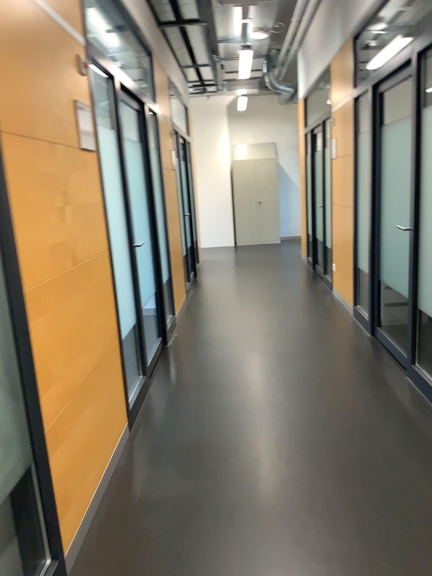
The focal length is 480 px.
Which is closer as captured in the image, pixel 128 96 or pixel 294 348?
pixel 128 96

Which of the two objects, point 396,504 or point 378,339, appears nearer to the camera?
point 396,504

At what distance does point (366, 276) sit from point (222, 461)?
2.74 meters

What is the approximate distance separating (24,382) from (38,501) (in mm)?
443

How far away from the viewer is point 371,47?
379 cm

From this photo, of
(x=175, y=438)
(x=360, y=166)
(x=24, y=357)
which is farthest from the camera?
(x=360, y=166)

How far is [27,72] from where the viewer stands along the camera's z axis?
169cm

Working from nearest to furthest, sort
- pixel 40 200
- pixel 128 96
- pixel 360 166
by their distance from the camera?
pixel 40 200, pixel 128 96, pixel 360 166

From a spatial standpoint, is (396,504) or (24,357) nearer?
(24,357)

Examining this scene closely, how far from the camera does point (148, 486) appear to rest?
7.49 feet

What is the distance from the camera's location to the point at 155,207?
4199 mm

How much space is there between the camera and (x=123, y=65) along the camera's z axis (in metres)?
3.41

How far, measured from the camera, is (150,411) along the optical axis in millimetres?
3049

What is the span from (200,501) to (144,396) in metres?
1.21

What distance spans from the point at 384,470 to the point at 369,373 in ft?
3.90

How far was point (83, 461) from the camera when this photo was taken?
6.70ft

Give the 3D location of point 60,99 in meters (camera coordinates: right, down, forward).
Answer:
(-0.65, -0.78, 2.00)

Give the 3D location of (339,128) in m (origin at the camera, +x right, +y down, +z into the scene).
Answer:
(1.22, -1.57, 4.78)

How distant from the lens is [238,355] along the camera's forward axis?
3.95 meters

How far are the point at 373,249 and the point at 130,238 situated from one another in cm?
234

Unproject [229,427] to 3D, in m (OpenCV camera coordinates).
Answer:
(0.07, 0.82, 2.78)

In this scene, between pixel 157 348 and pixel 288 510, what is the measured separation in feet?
7.37

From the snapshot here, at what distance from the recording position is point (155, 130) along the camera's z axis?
4348mm
